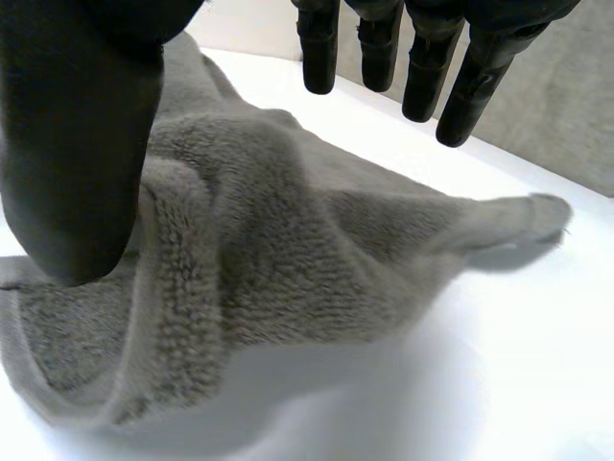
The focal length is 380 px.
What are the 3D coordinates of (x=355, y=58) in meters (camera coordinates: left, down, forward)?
(-0.120, -0.392, 0.872)

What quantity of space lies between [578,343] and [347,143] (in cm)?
28.8

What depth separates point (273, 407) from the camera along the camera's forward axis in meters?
0.138

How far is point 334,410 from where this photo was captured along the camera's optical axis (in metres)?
0.141

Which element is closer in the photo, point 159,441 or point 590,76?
point 159,441

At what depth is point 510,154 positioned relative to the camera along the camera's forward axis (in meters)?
0.650

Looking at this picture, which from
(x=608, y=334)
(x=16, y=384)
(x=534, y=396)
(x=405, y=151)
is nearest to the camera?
(x=16, y=384)

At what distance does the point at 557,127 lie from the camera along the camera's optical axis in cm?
60.4

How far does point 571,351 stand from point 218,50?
83.1 centimetres

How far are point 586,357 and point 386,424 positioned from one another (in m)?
0.132

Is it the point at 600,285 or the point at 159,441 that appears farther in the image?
the point at 600,285

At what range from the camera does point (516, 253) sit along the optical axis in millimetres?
271

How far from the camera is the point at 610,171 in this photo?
1.851ft

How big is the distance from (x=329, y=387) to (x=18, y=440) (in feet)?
0.333

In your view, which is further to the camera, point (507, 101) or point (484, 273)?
point (507, 101)

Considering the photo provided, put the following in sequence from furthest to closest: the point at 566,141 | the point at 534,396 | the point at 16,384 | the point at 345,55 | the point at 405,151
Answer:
the point at 345,55, the point at 566,141, the point at 405,151, the point at 534,396, the point at 16,384

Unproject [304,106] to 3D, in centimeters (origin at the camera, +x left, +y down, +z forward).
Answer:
(-0.1, -17.2, 53.6)

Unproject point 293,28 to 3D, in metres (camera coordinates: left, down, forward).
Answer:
(0.026, -0.487, 0.920)

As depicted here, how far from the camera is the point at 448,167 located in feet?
1.485

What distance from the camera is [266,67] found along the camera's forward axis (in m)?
0.761

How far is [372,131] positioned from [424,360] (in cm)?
39.2

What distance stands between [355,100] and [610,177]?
16.44 inches

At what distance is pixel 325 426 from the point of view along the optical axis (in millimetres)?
135
